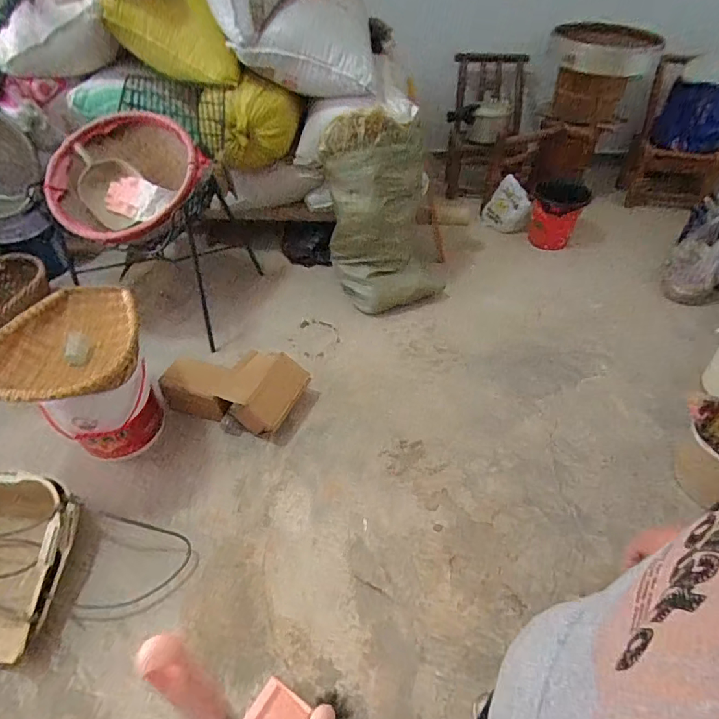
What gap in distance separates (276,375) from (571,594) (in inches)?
39.03

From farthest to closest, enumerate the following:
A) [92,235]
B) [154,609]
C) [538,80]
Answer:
[538,80] > [92,235] > [154,609]

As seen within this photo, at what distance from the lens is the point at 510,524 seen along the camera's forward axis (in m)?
1.316

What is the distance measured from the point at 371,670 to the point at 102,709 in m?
0.573

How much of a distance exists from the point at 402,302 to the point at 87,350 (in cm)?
108.9

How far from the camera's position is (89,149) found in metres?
1.513

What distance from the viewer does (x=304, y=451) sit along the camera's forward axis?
1.454 m

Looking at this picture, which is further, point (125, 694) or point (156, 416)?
point (156, 416)

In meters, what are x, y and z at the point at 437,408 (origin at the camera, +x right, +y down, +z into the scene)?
(0.250, 0.158, 1.538)

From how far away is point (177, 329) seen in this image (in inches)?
78.26

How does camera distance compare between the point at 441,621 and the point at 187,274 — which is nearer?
the point at 441,621

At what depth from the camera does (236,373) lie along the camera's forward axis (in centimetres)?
150.9

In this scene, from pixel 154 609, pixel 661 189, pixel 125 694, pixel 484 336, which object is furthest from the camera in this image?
pixel 661 189

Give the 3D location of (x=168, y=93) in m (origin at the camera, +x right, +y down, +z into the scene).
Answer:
(-0.654, -0.910, 1.630)

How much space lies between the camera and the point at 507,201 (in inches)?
86.89

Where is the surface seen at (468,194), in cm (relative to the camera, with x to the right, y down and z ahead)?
(54.5, -82.4, 237.4)

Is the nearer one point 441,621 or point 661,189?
point 441,621

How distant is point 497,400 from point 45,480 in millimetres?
1324

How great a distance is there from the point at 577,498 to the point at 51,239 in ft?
6.873

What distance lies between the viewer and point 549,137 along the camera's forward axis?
2325 mm

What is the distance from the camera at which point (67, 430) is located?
1.286 metres

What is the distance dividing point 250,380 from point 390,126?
0.945 meters

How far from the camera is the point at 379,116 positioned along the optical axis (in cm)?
153.3
